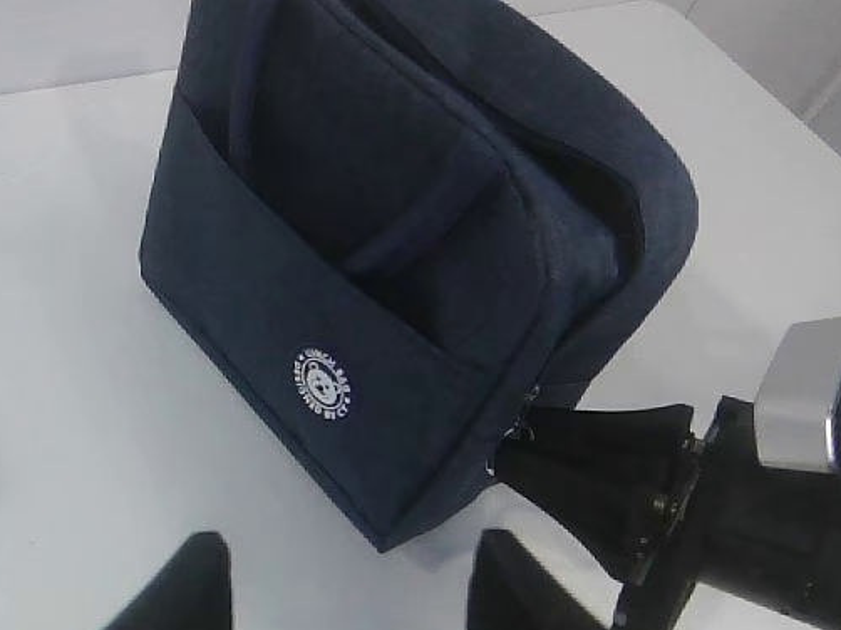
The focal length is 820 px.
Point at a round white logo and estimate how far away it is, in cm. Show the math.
Location: (324, 384)
Endpoints: (296, 358), (347, 409)
Span in the image = sqrt((347 - 296)^2 + (409 - 358)^2) = 72 px
True span: about 3.3 cm
Depth = focal length * true span / span in the image = 820 * 3.3 / 72 = 37.6 cm
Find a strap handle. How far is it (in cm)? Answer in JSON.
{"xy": [382, 257], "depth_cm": 30.9}
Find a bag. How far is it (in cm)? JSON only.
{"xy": [416, 223], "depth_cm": 29.4}
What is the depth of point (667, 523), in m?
0.268
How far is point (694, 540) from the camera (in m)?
0.262
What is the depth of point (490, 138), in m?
0.273
